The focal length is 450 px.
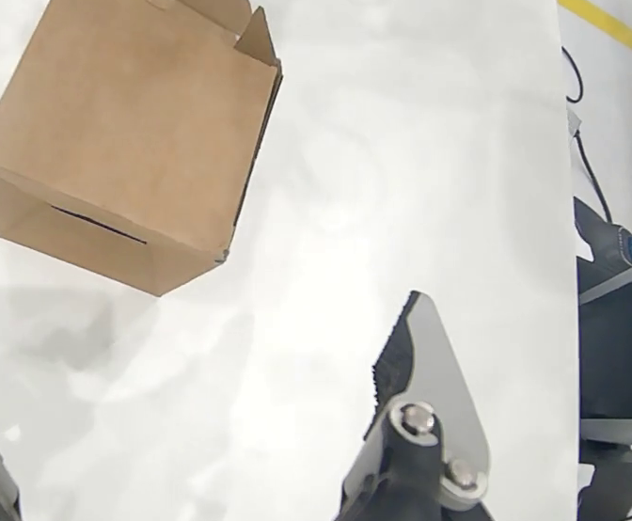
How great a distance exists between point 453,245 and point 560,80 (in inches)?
8.89

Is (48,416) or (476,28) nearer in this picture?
(48,416)

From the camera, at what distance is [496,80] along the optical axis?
1.296 feet

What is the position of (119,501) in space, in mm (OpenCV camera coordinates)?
(-78, 101, 169)

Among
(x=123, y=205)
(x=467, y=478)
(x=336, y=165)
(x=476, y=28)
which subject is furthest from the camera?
(x=476, y=28)

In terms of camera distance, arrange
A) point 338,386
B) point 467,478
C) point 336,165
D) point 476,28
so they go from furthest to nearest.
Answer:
point 476,28 → point 336,165 → point 338,386 → point 467,478

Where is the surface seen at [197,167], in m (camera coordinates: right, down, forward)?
(-0.036, -0.029, 0.138)

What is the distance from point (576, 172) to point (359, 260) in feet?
4.947

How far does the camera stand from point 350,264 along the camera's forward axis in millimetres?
272

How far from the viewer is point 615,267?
86.3 centimetres

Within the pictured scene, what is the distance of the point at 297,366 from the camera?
23.6cm

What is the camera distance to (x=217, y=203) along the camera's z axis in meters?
0.139

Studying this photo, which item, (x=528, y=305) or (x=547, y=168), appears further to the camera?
(x=547, y=168)

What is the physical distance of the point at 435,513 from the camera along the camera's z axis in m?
0.077

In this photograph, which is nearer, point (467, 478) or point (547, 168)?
point (467, 478)

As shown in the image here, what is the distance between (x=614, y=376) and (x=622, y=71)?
4.844 feet

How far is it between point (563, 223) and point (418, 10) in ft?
0.636

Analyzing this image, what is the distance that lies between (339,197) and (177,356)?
0.444ft

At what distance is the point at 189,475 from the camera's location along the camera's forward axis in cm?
18.9

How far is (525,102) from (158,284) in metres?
0.349

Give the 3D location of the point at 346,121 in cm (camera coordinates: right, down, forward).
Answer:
(1.8, -8.5, 29.5)

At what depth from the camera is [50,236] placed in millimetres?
151

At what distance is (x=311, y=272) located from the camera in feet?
0.835
